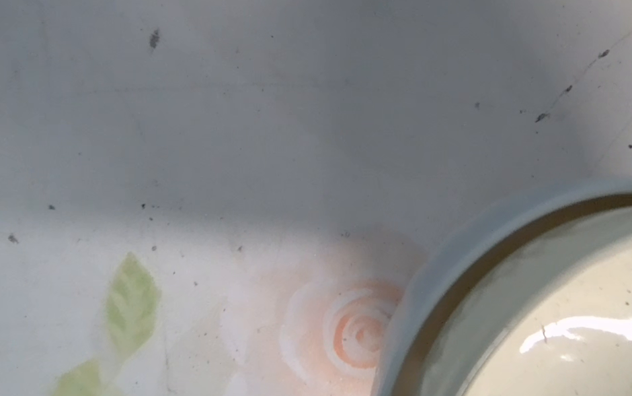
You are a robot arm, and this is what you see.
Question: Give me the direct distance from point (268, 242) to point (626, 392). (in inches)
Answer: 4.6 in

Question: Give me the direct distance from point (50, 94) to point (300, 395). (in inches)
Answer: 4.7 in

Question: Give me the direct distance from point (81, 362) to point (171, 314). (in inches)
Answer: 1.3 in

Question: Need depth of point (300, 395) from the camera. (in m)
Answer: 0.166 m

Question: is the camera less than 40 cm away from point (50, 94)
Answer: yes

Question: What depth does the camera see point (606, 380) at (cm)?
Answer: 11.3 cm

